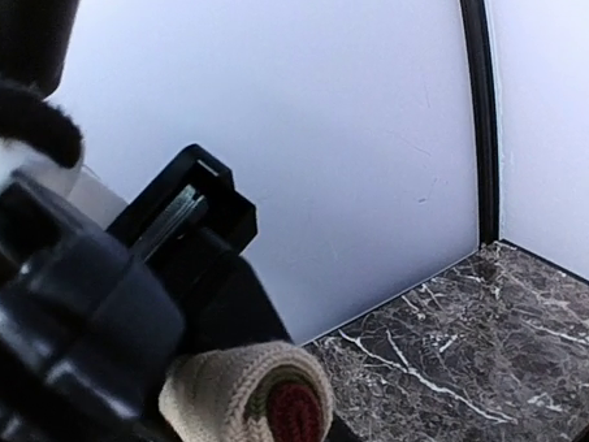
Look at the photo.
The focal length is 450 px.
the spot at [228, 251] further from lens than the spot at [137, 182]
No
camera to the spot at [289, 124] distance pls
(in m) Just the number.
0.574
depth of the spot at [112, 124]
(in m) Just the number.
0.476
